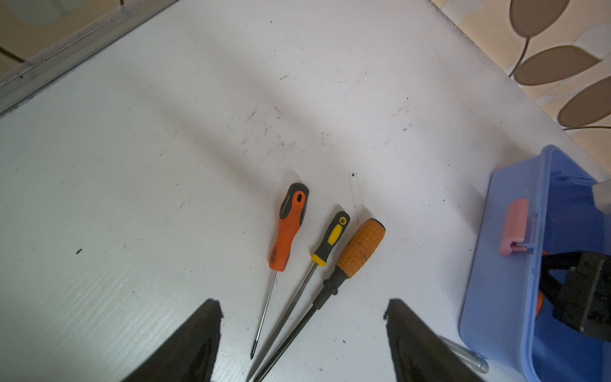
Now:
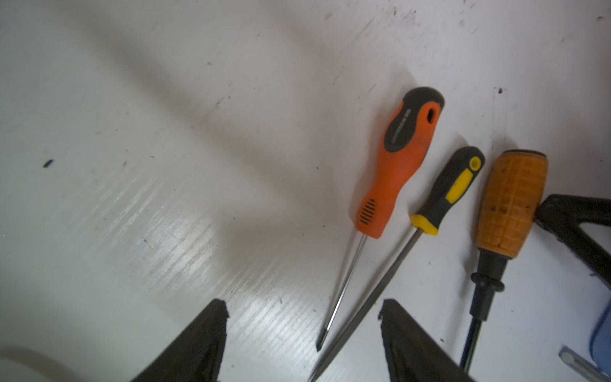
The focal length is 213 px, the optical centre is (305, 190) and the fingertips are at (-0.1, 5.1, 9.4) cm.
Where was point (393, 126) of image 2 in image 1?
[283, 204]
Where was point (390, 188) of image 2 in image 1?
[285, 240]
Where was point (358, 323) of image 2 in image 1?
[280, 334]
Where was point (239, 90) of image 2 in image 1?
[195, 196]
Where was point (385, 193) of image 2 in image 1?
[282, 243]
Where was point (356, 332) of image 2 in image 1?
[279, 341]
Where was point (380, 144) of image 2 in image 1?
[278, 215]
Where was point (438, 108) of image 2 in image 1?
[303, 193]
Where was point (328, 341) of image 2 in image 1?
[258, 350]
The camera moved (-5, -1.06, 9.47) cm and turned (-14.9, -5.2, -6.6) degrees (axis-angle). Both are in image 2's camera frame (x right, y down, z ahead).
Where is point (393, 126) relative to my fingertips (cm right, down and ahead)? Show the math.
Same point in image 1: (283, 204)
Lens distortion: small
With the camera's turn undone = (283, 204) rotated by (14.9, 5.2, 6.6) degrees = (304, 147)
Disparity in x = 304 - 393 = -89 px
Pixels from centre = 304 - 305 = -1 px
Depth = (focal length * move right - pixels from centre * move ahead) / disparity = (213 * (-5) - (-1) * 9.47) / (-89) = (-1065 - (-9.47)) / (-89) = -1055.53 / (-89) = 11.9 cm
Right of the camera ~ 4.9 cm
Down from the camera ~ -3.3 cm
From the fingertips = (right, down, depth) - fingertips = (4.9, -3.3, 11.9) - (-0.1, 5.1, 9.4) = (5.0, -8.4, 2.5) cm
Would the fingertips close on that exact spot? no
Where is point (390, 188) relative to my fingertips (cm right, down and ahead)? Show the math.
Same point in image 1: (285, 240)
Lens distortion: small
With the camera's turn undone = (285, 240) rotated by (14.9, 5.2, 6.6) degrees = (302, 182)
Disparity in x = 302 - 390 = -88 px
Pixels from centre = 302 - 305 = -3 px
Depth = (focal length * move right - pixels from centre * move ahead) / disparity = (213 * (-5) - (-3) * 9.47) / (-88) = (-1065 - (-28.41)) / (-88) = -1036.59 / (-88) = 11.8 cm
Right of the camera = (x - centre x) * depth / focal length = (390 - 305) * 11.8 / 213 = 4.7 cm
Down from the camera = (y - centre y) * depth / focal length = (188 - 190) * 11.8 / 213 = -0.1 cm
From the fingertips = (right, down, depth) - fingertips = (4.7, -0.1, 11.8) - (-0.1, 5.1, 9.4) = (4.8, -5.2, 2.4) cm
Would the fingertips close on that exact spot? no
